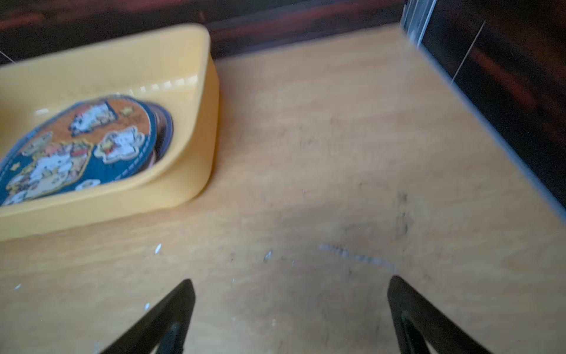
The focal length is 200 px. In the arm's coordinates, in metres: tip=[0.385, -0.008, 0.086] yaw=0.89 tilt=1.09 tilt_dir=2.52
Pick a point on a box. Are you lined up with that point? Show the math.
Box: pixel (183, 171)
Spot straight below the gripper: (296, 304)
Error right in the image ≈ -0.091 m
Error up in the image ≈ 0.087 m
Image right, in the arm's axes = (cos(yaw), sin(yaw)) = (cos(0.89), sin(0.89)) = (0.629, 0.777)
Image up, in the arm's axes = (-sin(yaw), cos(yaw)) = (-0.777, 0.629)
Move = error right · image right + error up · image up = -0.091 · (0.629, 0.777) + 0.087 · (-0.777, 0.629) = (-0.125, -0.016) m
Target = tip + move = (0.385, -0.008) + (-0.125, -0.016) = (0.260, -0.024) m
Distance to move = √((-0.125)² + (-0.016)²) = 0.126 m
Lined up (within 0.02 m)? 0.126 ≥ 0.02, so no
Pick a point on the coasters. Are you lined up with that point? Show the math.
Coasters: pixel (77, 147)
Spot straight below the gripper: (296, 304)
Error right in the image ≈ -0.257 m
Error up in the image ≈ 0.148 m
Image right, in the arm's axes = (cos(yaw), sin(yaw)) = (cos(0.89), sin(0.89)) = (0.629, 0.777)
Image up, in the arm's axes = (-sin(yaw), cos(yaw)) = (-0.777, 0.629)
Move = error right · image right + error up · image up = -0.257 · (0.629, 0.777) + 0.148 · (-0.777, 0.629) = (-0.277, -0.107) m
Target = tip + move = (0.385, -0.008) + (-0.277, -0.107) = (0.108, -0.115) m
Distance to move = √((-0.277)² + (-0.107)²) = 0.297 m
Lined up (within 0.02 m)? 0.297 ≥ 0.02, so no
